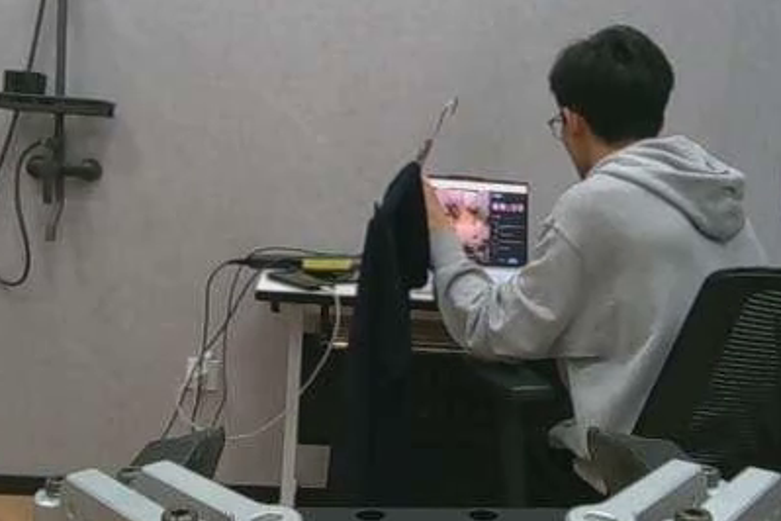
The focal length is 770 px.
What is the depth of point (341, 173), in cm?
216.3
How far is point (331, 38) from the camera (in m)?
2.11
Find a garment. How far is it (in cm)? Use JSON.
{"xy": [629, 241], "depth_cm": 114.2}
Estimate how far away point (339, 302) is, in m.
1.66
